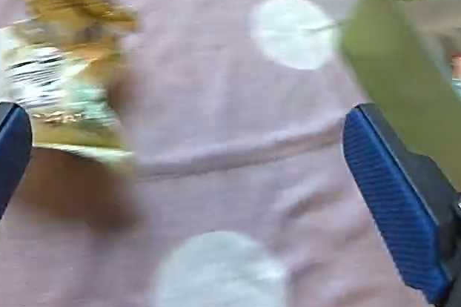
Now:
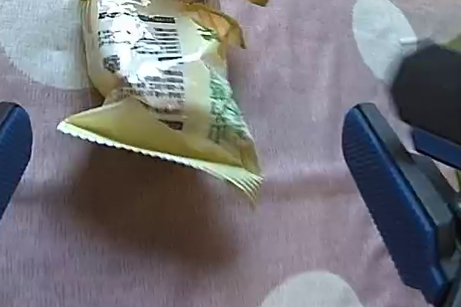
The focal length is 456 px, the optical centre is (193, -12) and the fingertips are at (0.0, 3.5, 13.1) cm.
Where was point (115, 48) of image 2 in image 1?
[20, 84]
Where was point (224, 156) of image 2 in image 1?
[91, 141]
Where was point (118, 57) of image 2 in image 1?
[22, 89]
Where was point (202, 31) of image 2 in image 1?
[78, 60]
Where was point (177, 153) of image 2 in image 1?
[61, 142]
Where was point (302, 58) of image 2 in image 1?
[198, 66]
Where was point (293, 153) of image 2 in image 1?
[190, 140]
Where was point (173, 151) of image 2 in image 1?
[59, 142]
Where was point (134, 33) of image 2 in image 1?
[32, 72]
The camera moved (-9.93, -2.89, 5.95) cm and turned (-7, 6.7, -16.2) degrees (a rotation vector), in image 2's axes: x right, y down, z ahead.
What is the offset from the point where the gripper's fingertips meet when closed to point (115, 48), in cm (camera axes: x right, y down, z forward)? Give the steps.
Same point in image 1: (20, 84)
Lens distortion: too large to triangulate
Estimated depth ≈ 16.0 cm
Right of the camera = (x - centre x) · depth / focal length = (115 - 193) · 16.0 / 456 = -2.7 cm
Down from the camera = (y - centre y) · depth / focal length = (48 - (-12)) · 16.0 / 456 = 2.1 cm
From the fingertips = (right, down, depth) - fingertips = (-2.7, 2.1, 16.0) - (0.0, 3.5, 13.1) = (-2.7, -1.4, 2.9) cm
Would closing now pinch that exact spot? no
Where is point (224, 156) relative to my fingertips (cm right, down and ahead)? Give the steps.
Same point in image 1: (91, 141)
Lens distortion: noticeable, but triangulation still works here
With the camera's turn undone = (91, 141) rotated by (7, -6.7, 16.2) degrees = (6, 45)
Disparity in x = 6 - 224 = -218 px
Pixels from centre = 6 - 193 = -187 px
Depth = (focal length · move right - pixels from centre · move ahead) / disparity = (456 · (-9.93) - (-187) · 5.95) / (-218) = (-4528.08 - (-1112.65)) / (-218) = -3415.43 / (-218) = 15.7 cm
Right of the camera ≈ 1.2 cm
Down from the camera ≈ 6.1 cm
From the fingertips = (right, down, depth) - fingertips = (1.2, 6.1, 15.7) - (0.0, 3.5, 13.1) = (1.2, 2.6, 2.6) cm
Would closing now pinch that exact spot? no
